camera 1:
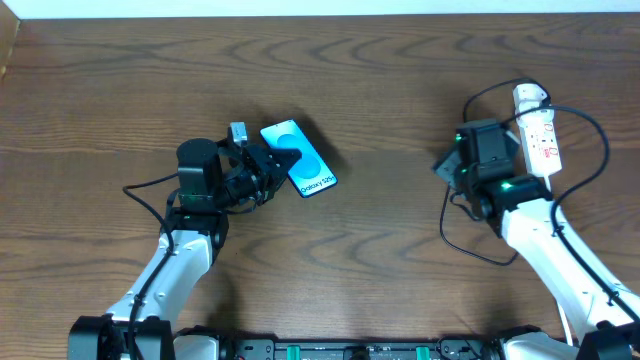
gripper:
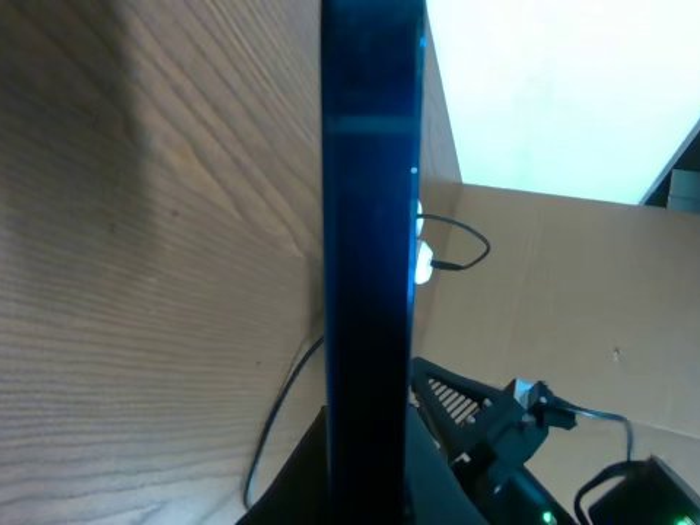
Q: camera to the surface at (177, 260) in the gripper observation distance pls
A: 258 millimeters.
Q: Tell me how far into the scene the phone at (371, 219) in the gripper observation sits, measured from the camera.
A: 52 millimeters.
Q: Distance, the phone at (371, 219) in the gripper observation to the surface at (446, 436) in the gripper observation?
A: 287 millimeters.
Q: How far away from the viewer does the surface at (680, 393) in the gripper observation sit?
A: 825 millimeters.
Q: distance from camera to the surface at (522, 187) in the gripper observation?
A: 996 millimeters.
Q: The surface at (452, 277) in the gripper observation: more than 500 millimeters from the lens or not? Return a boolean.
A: True
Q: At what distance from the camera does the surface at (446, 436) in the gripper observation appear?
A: 306 millimeters.
